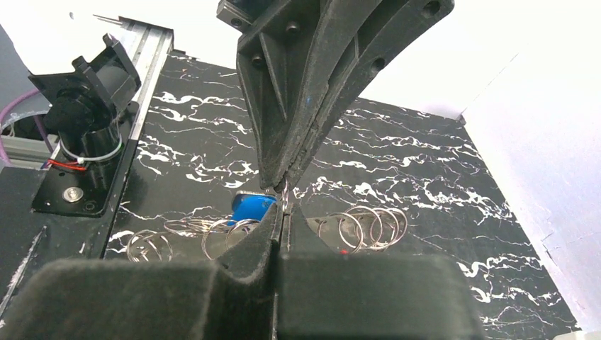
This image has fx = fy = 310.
distance from camera to the spot at pixel <81, 30> (cm)? -> 28.2 centimeters
distance from camera to the spot at pixel <560, 142> (cm)? -> 58.8 centimeters
distance from camera to the spot at pixel <463, 233> (cm)? -> 53.7 centimeters
distance from camera to the spot at pixel <407, 293> (cm)? -> 3.1 centimeters
distance from camera to the spot at pixel <508, 314> (cm)? -> 46.1 centimeters
